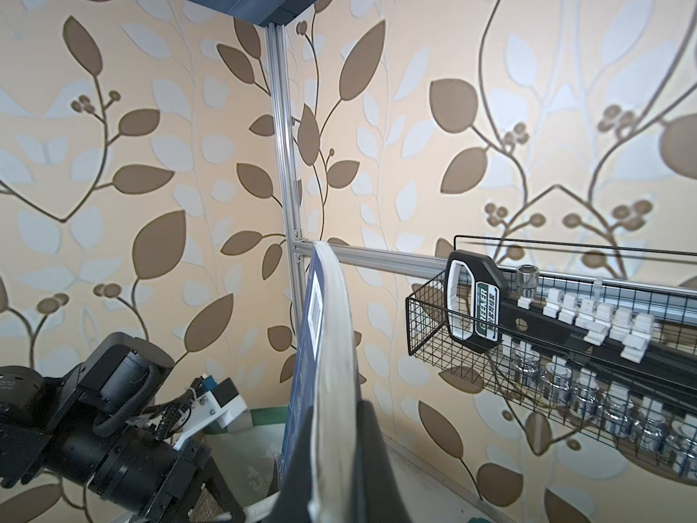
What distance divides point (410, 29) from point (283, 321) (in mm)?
716

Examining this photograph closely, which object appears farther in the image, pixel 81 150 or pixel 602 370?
pixel 81 150

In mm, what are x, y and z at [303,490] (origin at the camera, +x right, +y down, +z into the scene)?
(-10, 46, 63)

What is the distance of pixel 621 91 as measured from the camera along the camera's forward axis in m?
0.360

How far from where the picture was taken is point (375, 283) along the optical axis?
0.668 meters

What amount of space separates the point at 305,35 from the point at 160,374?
75.3 centimetres

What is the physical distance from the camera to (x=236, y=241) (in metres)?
0.735

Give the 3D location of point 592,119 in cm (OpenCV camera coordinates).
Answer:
(30.2, -16.5, 38.2)

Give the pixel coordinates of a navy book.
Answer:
[327,339]

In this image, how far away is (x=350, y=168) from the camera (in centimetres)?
67.2

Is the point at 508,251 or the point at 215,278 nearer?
the point at 508,251

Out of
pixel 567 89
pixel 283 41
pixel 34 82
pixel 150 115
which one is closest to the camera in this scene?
pixel 567 89

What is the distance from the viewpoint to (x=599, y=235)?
0.398 metres

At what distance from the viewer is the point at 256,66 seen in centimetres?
73.6

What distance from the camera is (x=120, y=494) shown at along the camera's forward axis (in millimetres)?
262

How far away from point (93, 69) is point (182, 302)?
17.87 inches

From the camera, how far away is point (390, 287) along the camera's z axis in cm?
64.0

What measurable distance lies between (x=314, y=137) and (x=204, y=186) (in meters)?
0.293
